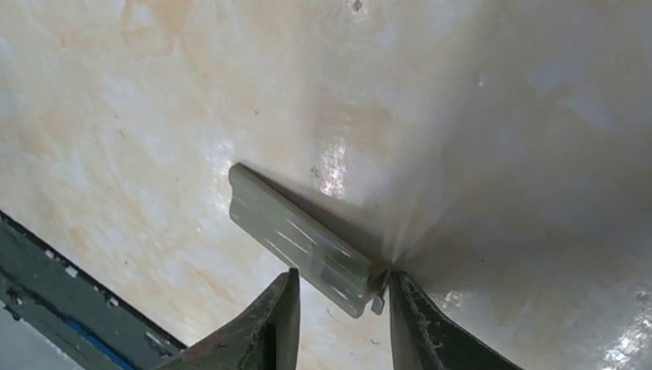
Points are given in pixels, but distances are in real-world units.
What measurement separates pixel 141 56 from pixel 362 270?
92mm

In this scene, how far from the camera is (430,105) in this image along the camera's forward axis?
0.11 metres

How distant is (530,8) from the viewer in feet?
0.30

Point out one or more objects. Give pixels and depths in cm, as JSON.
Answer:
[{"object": "grey battery cover", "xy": [298, 236], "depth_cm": 15.7}]

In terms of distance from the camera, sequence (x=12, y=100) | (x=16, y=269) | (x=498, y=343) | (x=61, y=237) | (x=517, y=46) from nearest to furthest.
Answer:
(x=517, y=46) → (x=498, y=343) → (x=12, y=100) → (x=61, y=237) → (x=16, y=269)

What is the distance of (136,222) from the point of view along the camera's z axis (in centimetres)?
22.6

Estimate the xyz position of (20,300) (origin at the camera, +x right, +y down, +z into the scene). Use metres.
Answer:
(-0.208, 0.079, 0.372)

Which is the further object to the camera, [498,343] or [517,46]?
[498,343]

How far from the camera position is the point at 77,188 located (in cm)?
24.3

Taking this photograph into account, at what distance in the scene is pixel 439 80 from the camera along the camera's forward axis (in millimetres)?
110

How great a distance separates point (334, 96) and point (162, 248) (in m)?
0.13

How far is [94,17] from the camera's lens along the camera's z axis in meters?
0.17

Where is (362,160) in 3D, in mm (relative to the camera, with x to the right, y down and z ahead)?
(9, -6, 134)

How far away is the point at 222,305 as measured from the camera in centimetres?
22.0

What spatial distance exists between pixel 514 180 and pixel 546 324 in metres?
0.04

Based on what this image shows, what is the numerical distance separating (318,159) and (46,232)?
21.5 centimetres

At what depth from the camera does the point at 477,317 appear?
5.43 inches

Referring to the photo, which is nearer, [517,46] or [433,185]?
[517,46]
